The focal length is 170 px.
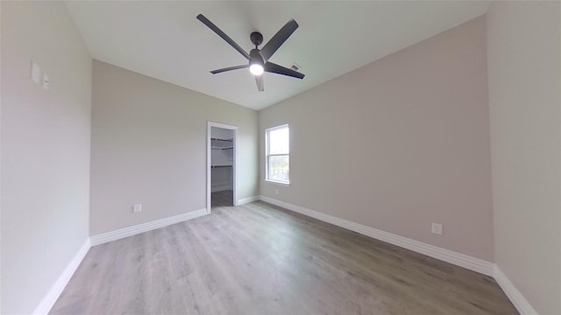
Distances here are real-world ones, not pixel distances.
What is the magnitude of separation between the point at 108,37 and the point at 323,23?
249 centimetres

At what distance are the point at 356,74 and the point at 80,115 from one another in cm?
374

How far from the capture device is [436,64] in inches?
77.5

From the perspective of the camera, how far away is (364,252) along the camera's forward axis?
6.94ft

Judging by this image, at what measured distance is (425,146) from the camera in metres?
2.05

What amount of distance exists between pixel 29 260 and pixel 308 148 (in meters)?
3.36

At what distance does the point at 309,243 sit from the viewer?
234 cm

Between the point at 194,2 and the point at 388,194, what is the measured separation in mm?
3136

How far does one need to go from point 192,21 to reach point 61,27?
45.3 inches

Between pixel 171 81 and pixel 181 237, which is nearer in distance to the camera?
pixel 181 237

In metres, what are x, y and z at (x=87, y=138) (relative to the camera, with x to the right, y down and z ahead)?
(-2.56, -0.25, 2.25)

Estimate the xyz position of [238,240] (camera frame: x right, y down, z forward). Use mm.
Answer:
(-605, 1204, 2461)

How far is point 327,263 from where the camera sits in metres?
1.89

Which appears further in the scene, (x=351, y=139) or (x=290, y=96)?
(x=290, y=96)

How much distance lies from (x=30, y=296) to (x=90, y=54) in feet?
9.03

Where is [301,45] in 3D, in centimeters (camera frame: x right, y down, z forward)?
(26, -141, 212)

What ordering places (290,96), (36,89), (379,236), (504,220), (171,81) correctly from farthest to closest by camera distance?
(290,96)
(171,81)
(379,236)
(504,220)
(36,89)

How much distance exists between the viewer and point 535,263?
117 centimetres

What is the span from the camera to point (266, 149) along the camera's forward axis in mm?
4531

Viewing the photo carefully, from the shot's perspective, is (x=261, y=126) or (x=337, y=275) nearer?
(x=337, y=275)

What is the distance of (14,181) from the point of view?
1.05m

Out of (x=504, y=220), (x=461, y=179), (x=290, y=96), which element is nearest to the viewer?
(x=504, y=220)

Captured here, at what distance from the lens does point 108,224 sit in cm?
246
